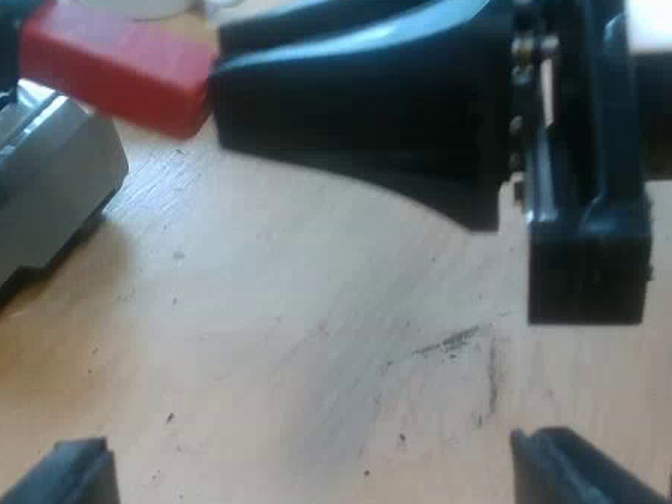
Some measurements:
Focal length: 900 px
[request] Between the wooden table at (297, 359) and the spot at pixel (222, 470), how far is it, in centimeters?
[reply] The 3D distance between the spot at pixel (222, 470) and the wooden table at (297, 359) comes to 5.8 centimeters.
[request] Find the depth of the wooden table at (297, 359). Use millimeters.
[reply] Along the camera's viewing axis, the wooden table at (297, 359) is 350 millimeters out.
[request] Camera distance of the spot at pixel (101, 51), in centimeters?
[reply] Seen from the camera, the spot at pixel (101, 51) lies at a depth of 21.6 centimeters.
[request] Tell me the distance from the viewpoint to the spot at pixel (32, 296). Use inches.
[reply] The distance between the lens and the spot at pixel (32, 296) is 13.9 inches.
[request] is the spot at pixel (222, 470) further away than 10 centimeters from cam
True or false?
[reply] True
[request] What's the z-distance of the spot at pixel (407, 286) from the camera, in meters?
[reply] The depth of the spot at pixel (407, 286) is 0.389 meters.
